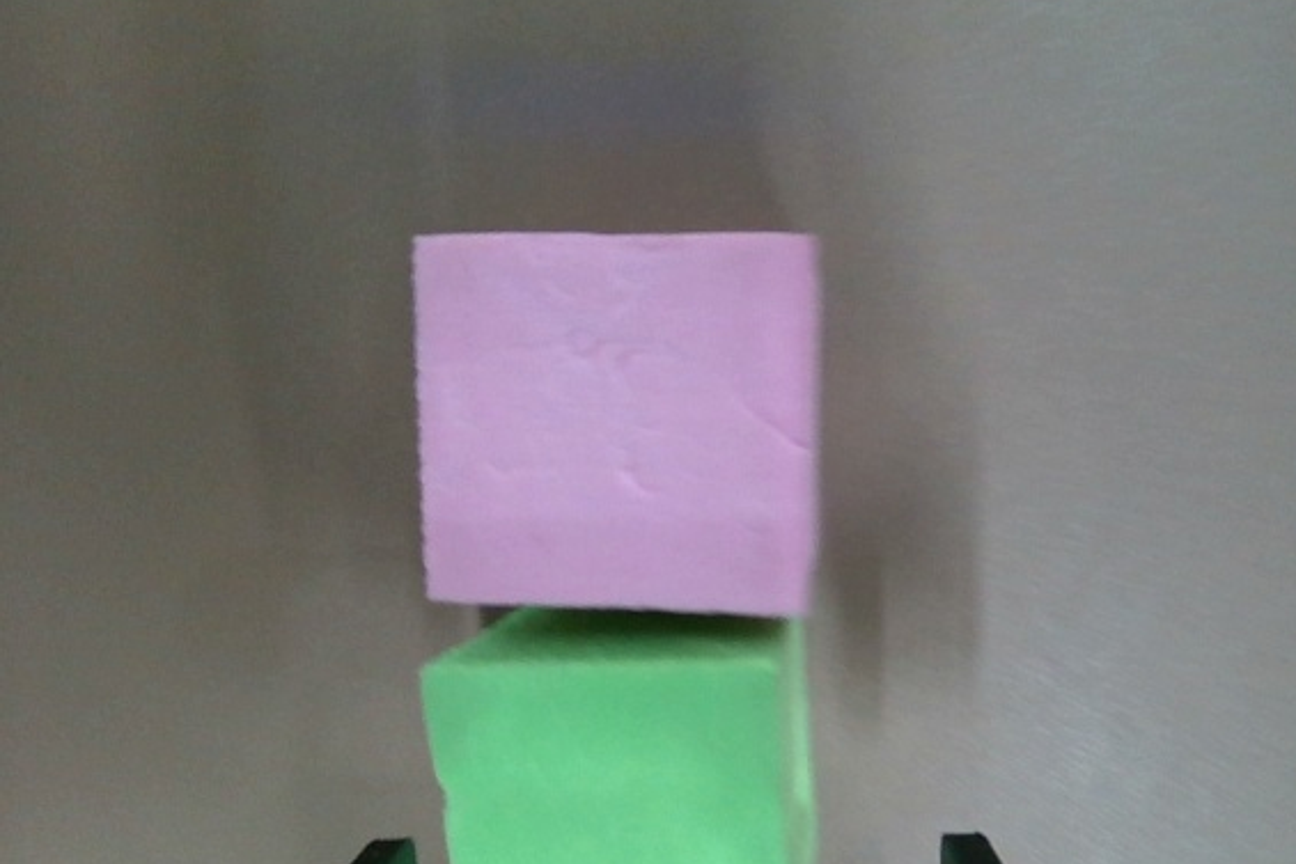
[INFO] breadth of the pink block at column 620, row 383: 6.2cm
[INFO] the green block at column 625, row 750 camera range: 13.7cm
